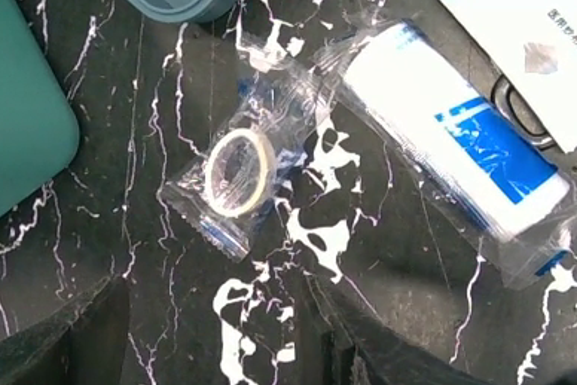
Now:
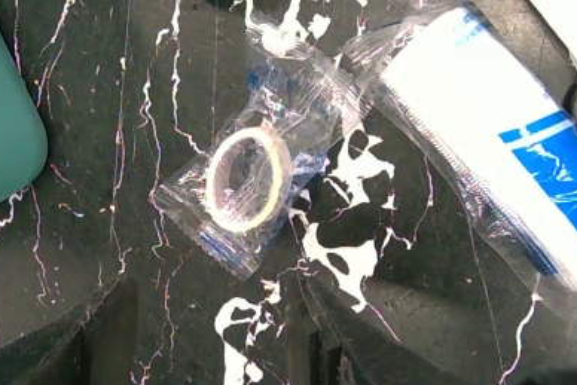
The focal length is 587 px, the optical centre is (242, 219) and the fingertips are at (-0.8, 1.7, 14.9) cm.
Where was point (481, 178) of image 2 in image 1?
[425, 153]
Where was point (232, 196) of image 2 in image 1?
[227, 187]
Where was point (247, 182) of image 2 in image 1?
[239, 173]
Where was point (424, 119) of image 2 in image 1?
[379, 110]
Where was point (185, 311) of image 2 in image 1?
[187, 295]
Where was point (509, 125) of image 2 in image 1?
[442, 108]
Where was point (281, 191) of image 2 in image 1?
[267, 178]
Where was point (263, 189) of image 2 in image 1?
[252, 178]
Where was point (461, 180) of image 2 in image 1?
[412, 159]
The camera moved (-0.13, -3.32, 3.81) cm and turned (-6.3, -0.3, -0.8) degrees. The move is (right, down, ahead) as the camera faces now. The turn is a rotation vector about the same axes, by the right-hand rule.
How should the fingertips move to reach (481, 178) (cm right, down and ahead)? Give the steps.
In image 1: (425, 153)
Lens distortion: small
Corrected for the turn = (425, 153) rotated by (6.3, 0.3, 0.8) degrees = (433, 89)
Parallax in y = 89 - 178 = -89 px
Pixels from centre = 89 - 219 = -130 px
Depth = (focal length * move down - pixels from centre * move ahead) / parallax = (587 * (-3.32) - (-130) * 3.81) / (-89) = (-1948.84 - (-495.3)) / (-89) = -1453.54 / (-89) = 16.3 cm
Right of the camera = (x - centre x) * depth / focal length = (481 - 242) * 16.3 / 587 = 6.6 cm
Down from the camera = (y - centre y) * depth / focal length = (178 - 219) * 16.3 / 587 = -1.1 cm
Offset = (right, down, depth) - fingertips = (6.6, -1.1, 16.3) - (-0.8, 1.7, 14.9) = (7.4, -2.8, 1.4) cm
Would the fingertips close on that exact spot? no
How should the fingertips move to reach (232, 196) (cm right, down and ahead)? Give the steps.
In image 1: (227, 187)
Lens distortion: small
Corrected for the turn = (227, 187) rotated by (6.3, 0.3, 0.8) degrees = (231, 121)
Parallax in y = 121 - 196 = -75 px
Pixels from centre = 121 - 219 = -98 px
Depth = (focal length * move down - pixels from centre * move ahead) / parallax = (587 * (-3.32) - (-98) * 3.81) / (-75) = (-1948.84 - (-373.38)) / (-75) = -1575.46 / (-75) = 21.0 cm
Right of the camera = (x - centre x) * depth / focal length = (232 - 242) * 21.0 / 587 = -0.4 cm
Down from the camera = (y - centre y) * depth / focal length = (196 - 219) * 21.0 / 587 = -0.8 cm
Offset = (right, down, depth) - fingertips = (-0.4, -0.8, 21.0) - (-0.8, 1.7, 14.9) = (0.4, -2.5, 6.1) cm
Would the fingertips close on that exact spot? no
